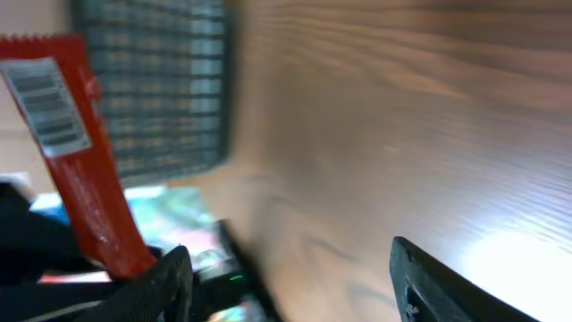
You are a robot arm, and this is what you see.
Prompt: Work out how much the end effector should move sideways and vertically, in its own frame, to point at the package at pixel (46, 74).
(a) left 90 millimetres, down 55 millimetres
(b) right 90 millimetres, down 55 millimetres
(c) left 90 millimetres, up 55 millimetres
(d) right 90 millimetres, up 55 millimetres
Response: c

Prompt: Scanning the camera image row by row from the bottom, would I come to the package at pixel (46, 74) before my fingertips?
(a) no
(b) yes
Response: a

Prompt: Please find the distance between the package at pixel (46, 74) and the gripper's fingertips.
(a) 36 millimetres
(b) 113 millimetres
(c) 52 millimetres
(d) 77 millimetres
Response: b

